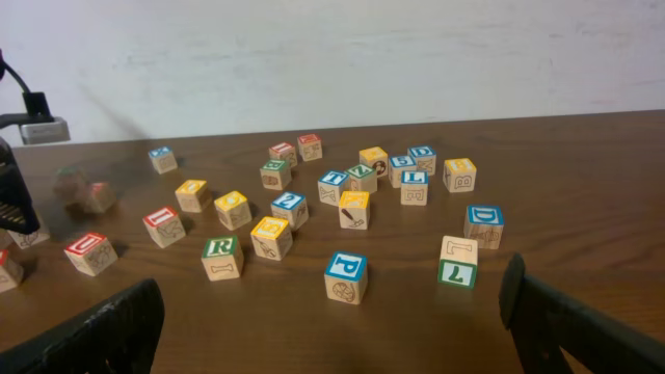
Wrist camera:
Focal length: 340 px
- What is the depth gap between the gripper fingertips and the yellow-faced cube at column 458, row 167, along the approach direction only in mm?
- 306 mm
- Need to know: does aligning with the yellow-faced cube at column 458, row 167 require a leftward move of the jaws? Write 1 for yes and 0 for no.
- 0
- What distance is the green-faced cube at column 222, row 259 from the robot's fingertips in mm?
- 244 mm
